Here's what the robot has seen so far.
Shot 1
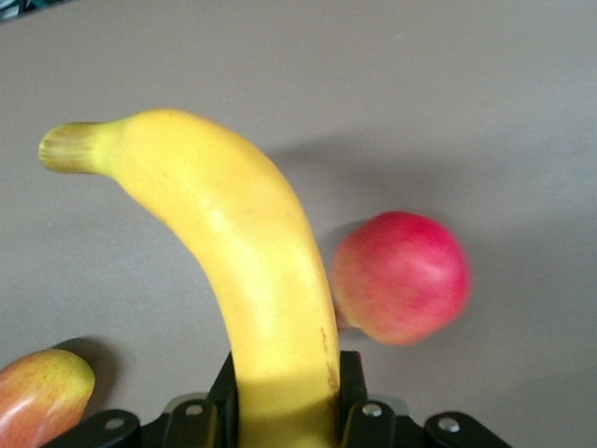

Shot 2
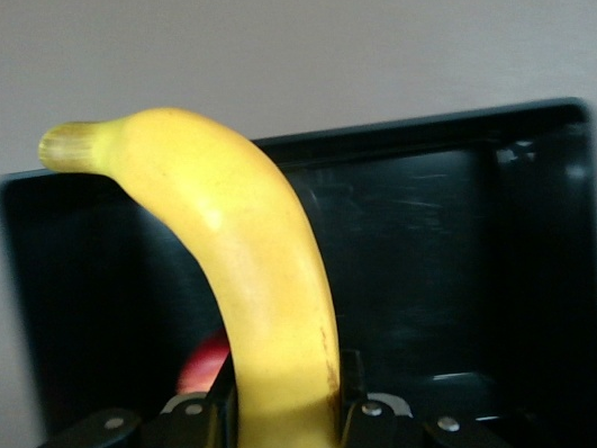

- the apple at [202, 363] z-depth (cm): 27.4
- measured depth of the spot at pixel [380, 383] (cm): 33.6
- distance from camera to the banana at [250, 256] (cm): 12.5
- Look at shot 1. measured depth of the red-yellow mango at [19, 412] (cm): 26.7
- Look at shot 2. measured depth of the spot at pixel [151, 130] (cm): 13.7
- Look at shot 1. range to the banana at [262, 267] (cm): 12.5
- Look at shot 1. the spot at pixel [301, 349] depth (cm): 12.6
